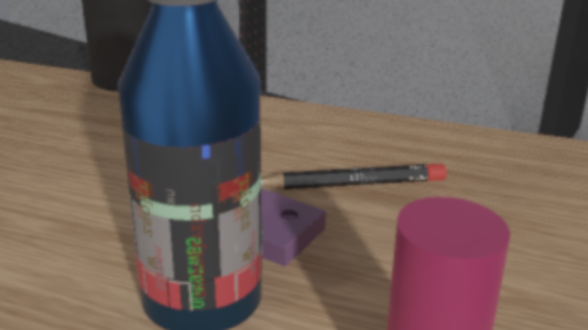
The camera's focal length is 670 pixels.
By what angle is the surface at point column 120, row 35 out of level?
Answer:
about 90 degrees
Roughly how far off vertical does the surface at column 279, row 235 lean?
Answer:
about 89 degrees
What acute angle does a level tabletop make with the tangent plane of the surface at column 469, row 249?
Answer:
about 0 degrees
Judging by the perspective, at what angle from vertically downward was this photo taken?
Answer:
about 61 degrees
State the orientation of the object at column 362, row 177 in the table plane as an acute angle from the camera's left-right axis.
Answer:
about 8 degrees
